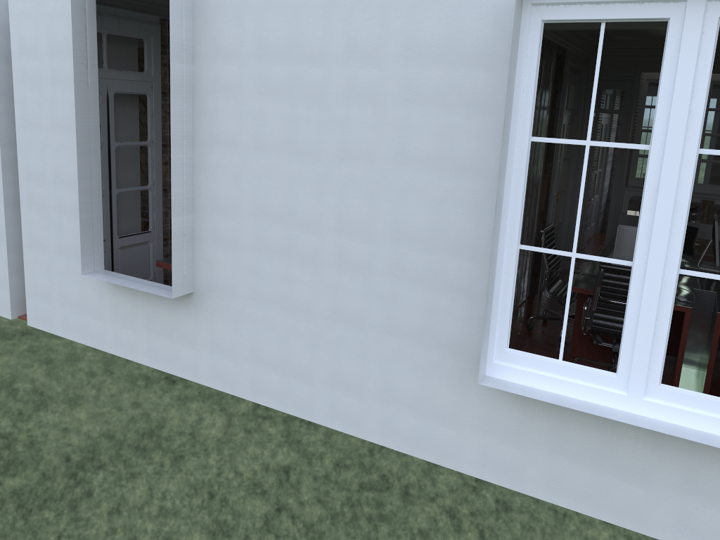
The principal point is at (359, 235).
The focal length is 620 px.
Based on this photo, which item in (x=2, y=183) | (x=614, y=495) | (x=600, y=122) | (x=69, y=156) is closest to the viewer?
(x=614, y=495)

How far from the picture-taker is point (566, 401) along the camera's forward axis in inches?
122

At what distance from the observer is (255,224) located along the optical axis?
413cm

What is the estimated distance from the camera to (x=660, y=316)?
2894 mm

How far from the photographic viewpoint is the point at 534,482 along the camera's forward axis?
3.46 metres

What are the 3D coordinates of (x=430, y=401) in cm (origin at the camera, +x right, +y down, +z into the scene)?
(42, 99, 369)

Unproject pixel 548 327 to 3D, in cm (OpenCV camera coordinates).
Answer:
(188, 92, 622)

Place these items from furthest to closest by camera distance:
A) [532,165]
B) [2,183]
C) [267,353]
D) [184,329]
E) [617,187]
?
[617,187]
[532,165]
[2,183]
[184,329]
[267,353]

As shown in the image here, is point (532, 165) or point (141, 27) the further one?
point (532, 165)

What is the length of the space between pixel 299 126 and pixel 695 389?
365 cm

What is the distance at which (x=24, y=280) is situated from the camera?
216 inches

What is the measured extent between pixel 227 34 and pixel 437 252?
6.43 feet

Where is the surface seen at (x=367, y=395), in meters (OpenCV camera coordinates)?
(0.05, 1.01, 3.91)

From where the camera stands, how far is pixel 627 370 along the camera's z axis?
300 centimetres

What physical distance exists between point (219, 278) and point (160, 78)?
2639mm

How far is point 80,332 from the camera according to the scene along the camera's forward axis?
5.22 meters

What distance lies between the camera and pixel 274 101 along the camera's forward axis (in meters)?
3.91

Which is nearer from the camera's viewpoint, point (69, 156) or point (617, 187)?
point (69, 156)

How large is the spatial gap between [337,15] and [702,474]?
3.08m

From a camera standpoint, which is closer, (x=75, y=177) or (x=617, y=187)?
(x=75, y=177)

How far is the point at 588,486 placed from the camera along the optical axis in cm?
331

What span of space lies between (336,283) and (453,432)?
3.70 feet

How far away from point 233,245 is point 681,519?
3.04 metres
